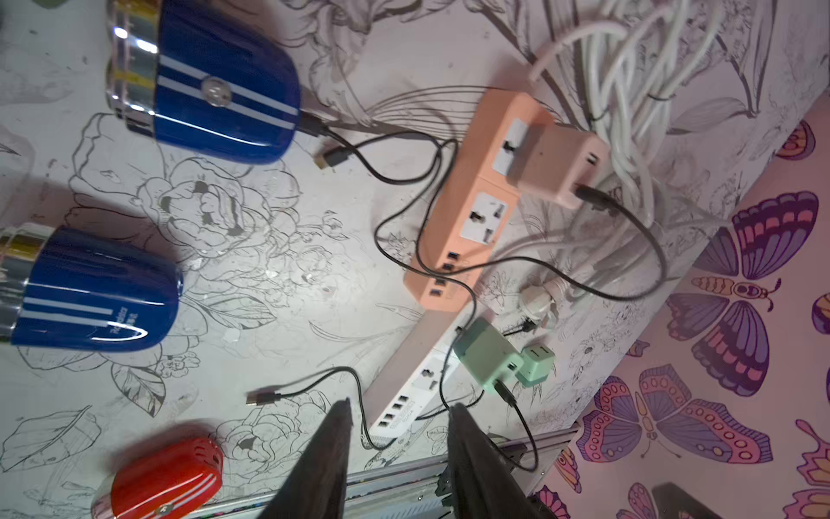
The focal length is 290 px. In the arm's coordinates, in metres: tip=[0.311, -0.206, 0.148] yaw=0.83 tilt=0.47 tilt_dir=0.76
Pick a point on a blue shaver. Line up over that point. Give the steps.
Blue shaver: pixel (203, 85)
Spot straight below the gripper: (312, 242)
Error right in the image ≈ -0.037 m
Error up in the image ≈ 0.091 m
Image right, in the arm's axes = (cos(yaw), sin(yaw)) = (cos(0.83), sin(0.83)) = (0.675, 0.738)
Image up, in the arm's axes = (-sin(yaw), cos(yaw)) = (-0.738, 0.675)
Move = error right × image right + error up × image up = -0.037 × (0.675, 0.738) + 0.091 × (-0.738, 0.675) = (-0.092, 0.034) m
Target = tip + move = (0.311, -0.206) + (-0.092, 0.034) = (0.219, -0.172) m
Distance to move = √((-0.092)² + 0.034²) = 0.098 m
Already lined up (within 0.02 m)? 0.098 ≥ 0.02, so no
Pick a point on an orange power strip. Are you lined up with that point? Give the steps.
Orange power strip: pixel (477, 200)
Spot straight below the gripper: (312, 242)
Error right in the image ≈ 0.113 m
Error up in the image ≈ 0.020 m
Image right, in the arm's axes = (cos(yaw), sin(yaw)) = (cos(0.83), sin(0.83)) = (0.675, 0.738)
Image up, in the arm's axes = (-sin(yaw), cos(yaw)) = (-0.738, 0.675)
Move = error right × image right + error up × image up = 0.113 × (0.675, 0.738) + 0.020 × (-0.738, 0.675) = (0.062, 0.097) m
Target = tip + move = (0.311, -0.206) + (0.062, 0.097) = (0.373, -0.109) m
Distance to move = √(0.062² + 0.097²) = 0.115 m
Lined up (within 0.02 m)? 0.115 ≥ 0.02, so no
